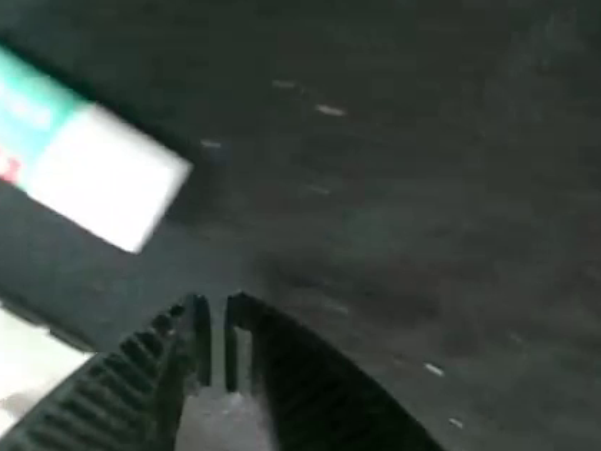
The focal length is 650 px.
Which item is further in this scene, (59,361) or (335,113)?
(59,361)

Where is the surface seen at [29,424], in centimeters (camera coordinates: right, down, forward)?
(-4.0, 3.0, 9.4)

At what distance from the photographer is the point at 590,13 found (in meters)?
0.095

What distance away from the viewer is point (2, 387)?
19.0 centimetres

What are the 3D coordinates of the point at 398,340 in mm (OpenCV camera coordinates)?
(22, 26, 149)

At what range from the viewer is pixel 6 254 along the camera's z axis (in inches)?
6.54

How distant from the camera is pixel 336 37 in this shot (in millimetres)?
105

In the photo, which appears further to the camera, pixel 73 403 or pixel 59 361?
pixel 59 361

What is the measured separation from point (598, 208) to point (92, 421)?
91 millimetres

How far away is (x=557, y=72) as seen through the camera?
10.2 cm

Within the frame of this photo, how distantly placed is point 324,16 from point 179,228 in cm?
6.0

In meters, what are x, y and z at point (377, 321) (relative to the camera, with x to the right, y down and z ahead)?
(0.017, 0.022, 0.147)

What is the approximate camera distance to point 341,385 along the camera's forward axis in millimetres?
108

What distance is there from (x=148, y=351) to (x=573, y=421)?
3.94 inches

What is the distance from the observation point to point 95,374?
10.7 cm

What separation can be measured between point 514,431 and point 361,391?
0.072m

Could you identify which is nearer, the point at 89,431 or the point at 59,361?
the point at 89,431

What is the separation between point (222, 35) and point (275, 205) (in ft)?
0.121

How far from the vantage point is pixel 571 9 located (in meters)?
0.095

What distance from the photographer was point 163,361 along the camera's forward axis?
113mm
